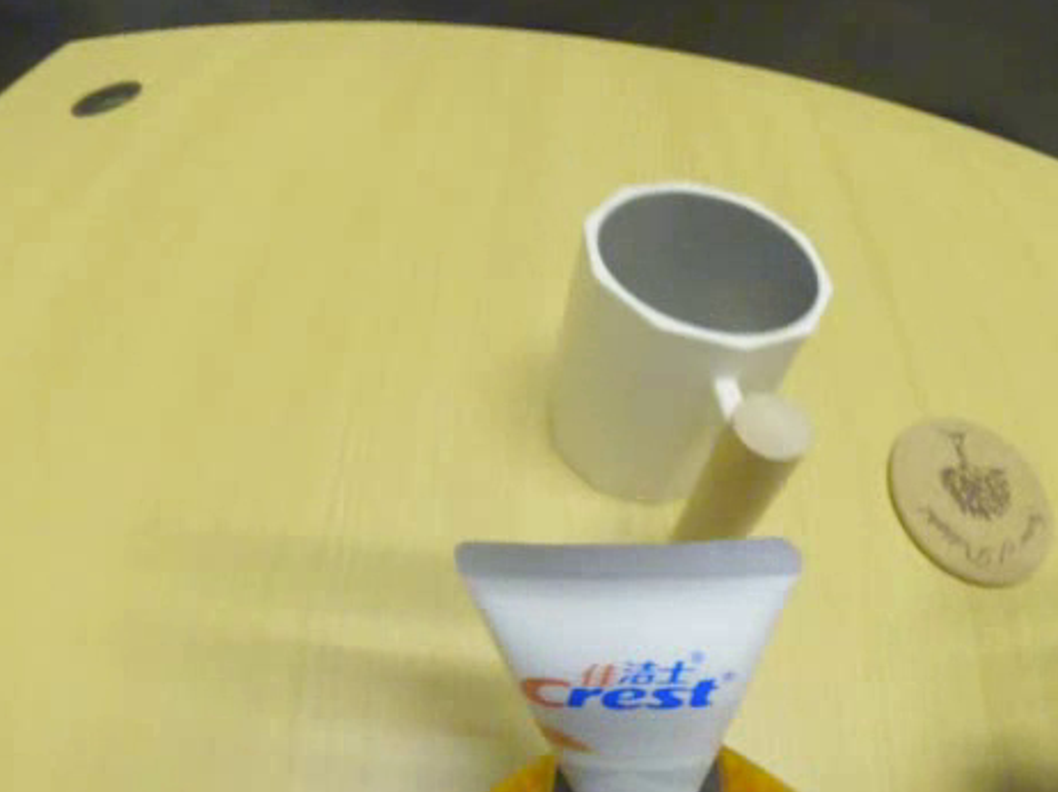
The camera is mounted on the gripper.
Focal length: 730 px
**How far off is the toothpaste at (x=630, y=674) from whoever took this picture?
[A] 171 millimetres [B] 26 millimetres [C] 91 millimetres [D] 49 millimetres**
[C] 91 millimetres

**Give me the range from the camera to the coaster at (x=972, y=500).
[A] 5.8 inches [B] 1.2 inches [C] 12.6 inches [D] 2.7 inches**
[C] 12.6 inches

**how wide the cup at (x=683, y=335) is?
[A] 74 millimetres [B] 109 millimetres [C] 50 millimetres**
[A] 74 millimetres

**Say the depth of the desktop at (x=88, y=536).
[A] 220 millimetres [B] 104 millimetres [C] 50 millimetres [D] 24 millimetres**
[A] 220 millimetres

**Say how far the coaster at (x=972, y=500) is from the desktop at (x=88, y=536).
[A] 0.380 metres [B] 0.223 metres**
[A] 0.380 metres

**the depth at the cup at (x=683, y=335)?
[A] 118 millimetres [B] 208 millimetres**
[B] 208 millimetres

